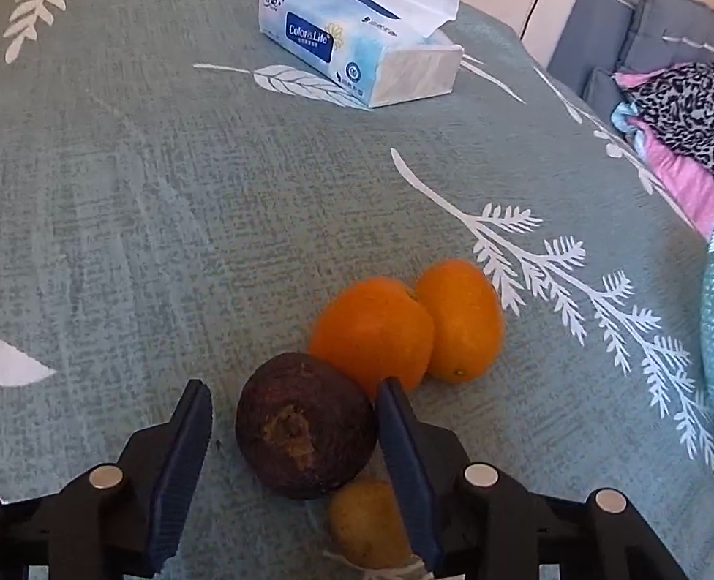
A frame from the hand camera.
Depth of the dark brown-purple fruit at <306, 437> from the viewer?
11.0cm.

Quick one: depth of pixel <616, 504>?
7.0cm.

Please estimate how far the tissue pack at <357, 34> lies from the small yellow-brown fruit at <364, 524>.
24.6cm.

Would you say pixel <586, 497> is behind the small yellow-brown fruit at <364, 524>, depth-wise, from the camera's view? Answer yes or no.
Yes.

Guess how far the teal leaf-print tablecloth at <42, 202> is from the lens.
14.9cm.

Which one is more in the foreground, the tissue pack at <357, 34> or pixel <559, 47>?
The tissue pack at <357, 34>.

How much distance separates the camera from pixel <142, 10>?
25.7cm.

